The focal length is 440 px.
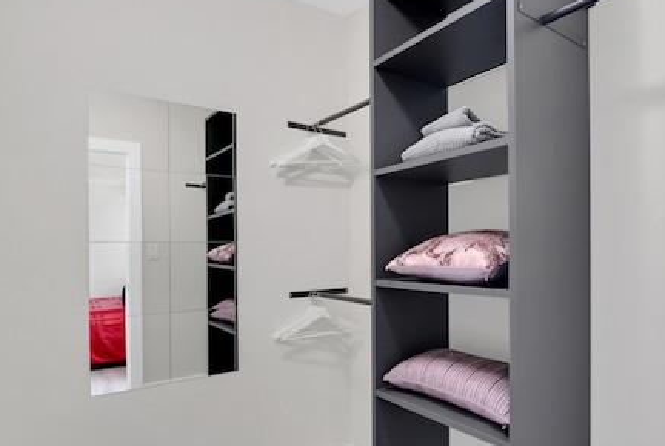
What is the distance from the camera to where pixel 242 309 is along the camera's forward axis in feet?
7.15

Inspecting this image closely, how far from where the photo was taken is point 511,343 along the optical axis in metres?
1.05

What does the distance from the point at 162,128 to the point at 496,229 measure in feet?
4.85

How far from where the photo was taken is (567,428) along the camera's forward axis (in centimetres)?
118

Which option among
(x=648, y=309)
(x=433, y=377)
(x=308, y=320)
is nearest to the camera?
(x=648, y=309)

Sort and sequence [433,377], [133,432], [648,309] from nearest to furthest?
[648,309]
[433,377]
[133,432]

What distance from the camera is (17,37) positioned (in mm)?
1770

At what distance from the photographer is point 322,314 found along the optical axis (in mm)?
2342

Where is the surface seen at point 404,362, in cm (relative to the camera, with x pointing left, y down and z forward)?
(-26, 50, 157)

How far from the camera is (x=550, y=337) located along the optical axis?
1137 mm

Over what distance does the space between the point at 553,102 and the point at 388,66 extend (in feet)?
2.05

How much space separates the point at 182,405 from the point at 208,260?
65cm

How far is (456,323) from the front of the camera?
173cm

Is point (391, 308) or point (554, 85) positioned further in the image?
point (391, 308)

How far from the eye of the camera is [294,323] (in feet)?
7.52

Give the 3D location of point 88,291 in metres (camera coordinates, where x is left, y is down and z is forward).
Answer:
(0.96, 0.28, 1.84)

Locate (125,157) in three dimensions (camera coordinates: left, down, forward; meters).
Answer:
(0.86, -0.27, 1.95)

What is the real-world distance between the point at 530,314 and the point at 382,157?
2.56 ft

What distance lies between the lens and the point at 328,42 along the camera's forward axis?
2509 millimetres

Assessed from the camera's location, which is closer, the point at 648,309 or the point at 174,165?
the point at 648,309

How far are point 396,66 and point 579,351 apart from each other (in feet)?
3.68

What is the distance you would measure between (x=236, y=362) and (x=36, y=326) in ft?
2.67

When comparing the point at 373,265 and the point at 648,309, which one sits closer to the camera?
the point at 648,309
